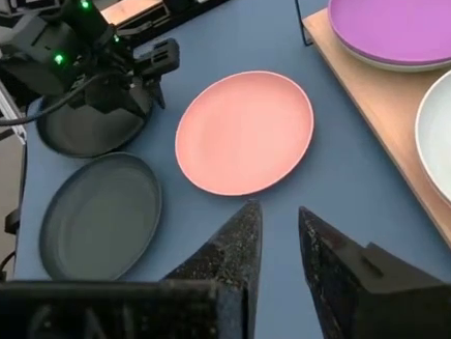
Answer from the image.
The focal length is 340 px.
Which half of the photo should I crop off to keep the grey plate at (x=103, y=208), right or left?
right
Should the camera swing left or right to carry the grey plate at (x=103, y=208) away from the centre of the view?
right
